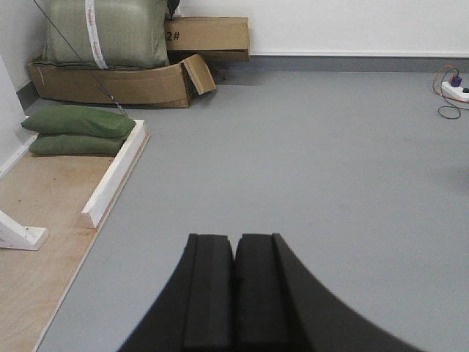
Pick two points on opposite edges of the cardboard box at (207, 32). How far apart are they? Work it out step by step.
Real size ≈ 26.3 cm
Edge pixels: (207, 17), (207, 60)
Size in pixels = 60 - 17 = 43 px
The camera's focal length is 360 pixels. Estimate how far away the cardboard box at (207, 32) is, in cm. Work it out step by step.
Distance from the camera = focal length * real size / size in pixels = 360 * 26.3 / 43 = 220.2 cm
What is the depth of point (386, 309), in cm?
108.1
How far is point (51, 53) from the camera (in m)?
1.92
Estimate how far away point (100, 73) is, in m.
1.99
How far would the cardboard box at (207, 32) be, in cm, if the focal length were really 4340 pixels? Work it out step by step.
Distance from the camera = focal length * real size / size in pixels = 4340 * 26.3 / 43 = 2654.5 cm
